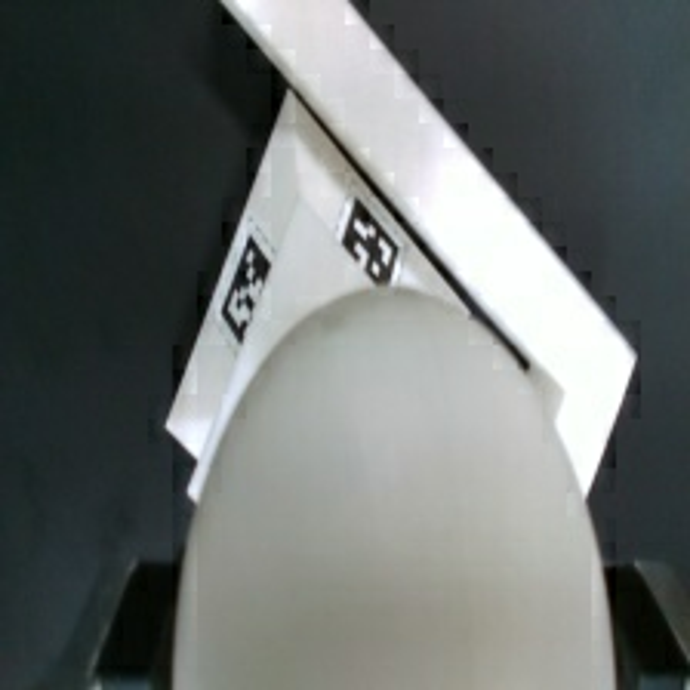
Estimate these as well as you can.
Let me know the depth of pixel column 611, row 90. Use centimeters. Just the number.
19.3
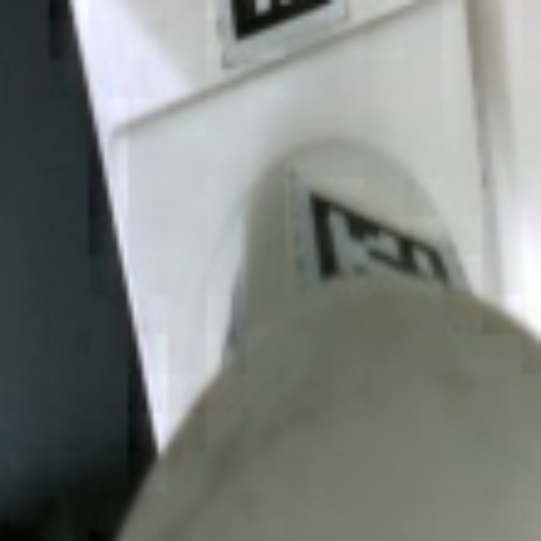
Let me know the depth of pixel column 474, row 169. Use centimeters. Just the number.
12.2
